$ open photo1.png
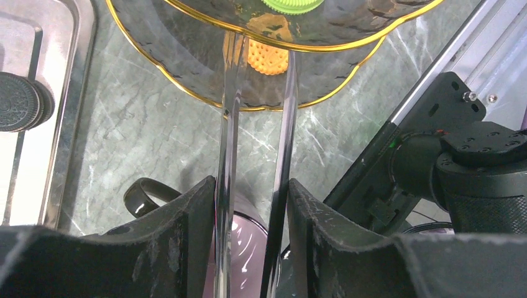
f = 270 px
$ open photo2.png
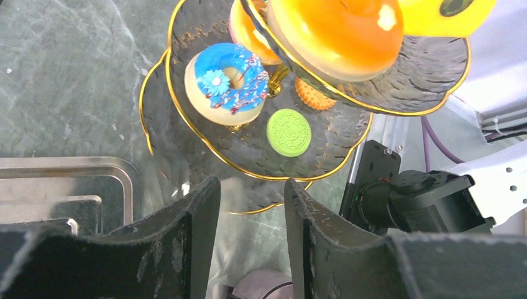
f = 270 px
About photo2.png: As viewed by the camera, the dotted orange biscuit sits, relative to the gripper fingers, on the right.
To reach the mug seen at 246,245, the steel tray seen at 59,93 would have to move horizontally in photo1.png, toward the right.
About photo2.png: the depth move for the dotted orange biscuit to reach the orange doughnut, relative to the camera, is closer
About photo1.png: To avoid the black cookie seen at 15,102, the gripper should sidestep right.
